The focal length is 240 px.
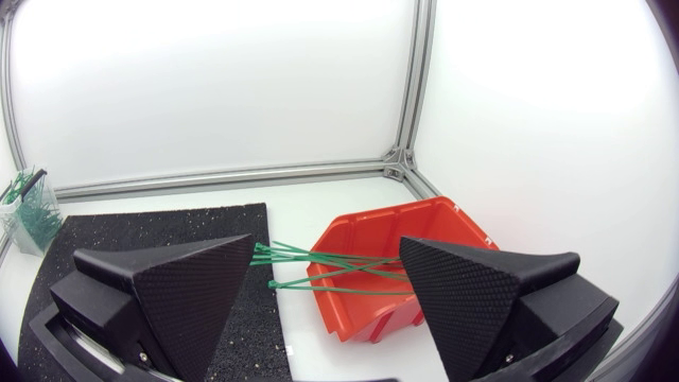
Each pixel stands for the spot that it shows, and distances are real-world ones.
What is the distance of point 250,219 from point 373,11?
1.734ft

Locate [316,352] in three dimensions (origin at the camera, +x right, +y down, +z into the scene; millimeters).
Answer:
(-17, 227, 256)

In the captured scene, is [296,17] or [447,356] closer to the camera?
[447,356]

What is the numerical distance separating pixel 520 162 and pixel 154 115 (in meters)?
0.748

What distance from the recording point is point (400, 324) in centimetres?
26.0

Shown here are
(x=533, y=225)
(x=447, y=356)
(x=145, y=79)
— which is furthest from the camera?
(x=145, y=79)

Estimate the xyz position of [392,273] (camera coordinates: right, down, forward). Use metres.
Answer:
(0.101, 0.153, 0.363)

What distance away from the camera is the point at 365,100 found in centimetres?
57.0

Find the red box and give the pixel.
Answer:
[372,308]

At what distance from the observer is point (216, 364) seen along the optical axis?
0.210 meters

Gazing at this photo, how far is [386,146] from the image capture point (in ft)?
2.163

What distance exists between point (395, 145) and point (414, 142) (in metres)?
0.055

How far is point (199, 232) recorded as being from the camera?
15.88 inches

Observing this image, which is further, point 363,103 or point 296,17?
point 363,103

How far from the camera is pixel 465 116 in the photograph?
0.422 m

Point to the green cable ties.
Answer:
[315, 257]

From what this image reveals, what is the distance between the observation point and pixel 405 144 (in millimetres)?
618

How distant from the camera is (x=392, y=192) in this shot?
0.588 metres

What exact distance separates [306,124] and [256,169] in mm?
162
